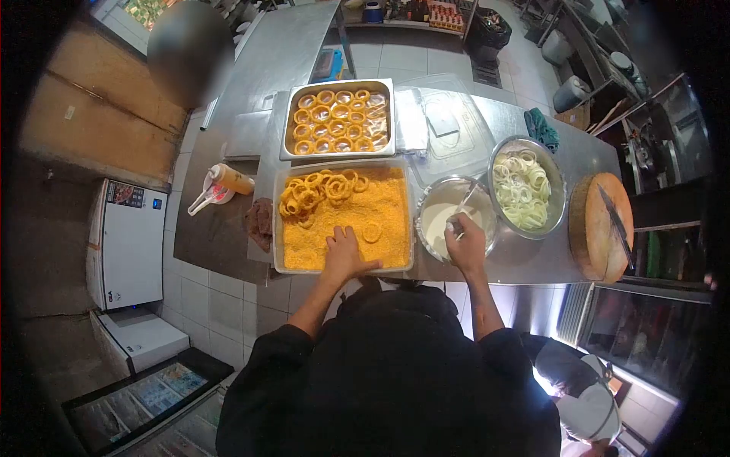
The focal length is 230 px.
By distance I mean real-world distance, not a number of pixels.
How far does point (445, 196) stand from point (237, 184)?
0.645 m

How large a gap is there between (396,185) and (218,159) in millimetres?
698

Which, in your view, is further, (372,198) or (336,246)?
(372,198)

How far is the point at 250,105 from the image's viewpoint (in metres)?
0.794

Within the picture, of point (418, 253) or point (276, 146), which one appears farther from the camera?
point (276, 146)

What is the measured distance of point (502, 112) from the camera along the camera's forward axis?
59.6 centimetres

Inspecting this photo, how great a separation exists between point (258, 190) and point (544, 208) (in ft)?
2.839

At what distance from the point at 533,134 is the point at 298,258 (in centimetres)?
84.5

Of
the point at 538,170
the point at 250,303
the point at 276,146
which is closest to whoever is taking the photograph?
the point at 538,170

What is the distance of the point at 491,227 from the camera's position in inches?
20.74

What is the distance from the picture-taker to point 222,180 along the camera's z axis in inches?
23.22

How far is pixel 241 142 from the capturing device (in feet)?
2.404

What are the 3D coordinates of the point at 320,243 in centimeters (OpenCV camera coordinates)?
(-11.6, 3.5, 62.3)

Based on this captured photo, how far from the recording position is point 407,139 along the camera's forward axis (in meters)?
0.600

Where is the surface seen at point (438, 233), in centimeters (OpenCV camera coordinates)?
(19.1, 1.0, 57.8)

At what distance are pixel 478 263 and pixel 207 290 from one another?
195.8 cm

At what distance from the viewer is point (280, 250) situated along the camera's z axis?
0.620 metres

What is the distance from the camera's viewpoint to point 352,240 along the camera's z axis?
0.543 m

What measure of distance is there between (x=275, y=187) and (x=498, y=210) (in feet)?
1.894

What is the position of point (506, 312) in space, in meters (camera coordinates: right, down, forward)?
(1.028, 0.591, 1.370)

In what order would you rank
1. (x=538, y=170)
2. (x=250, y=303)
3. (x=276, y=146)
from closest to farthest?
(x=538, y=170)
(x=276, y=146)
(x=250, y=303)

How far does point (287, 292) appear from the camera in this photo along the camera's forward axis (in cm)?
151.9
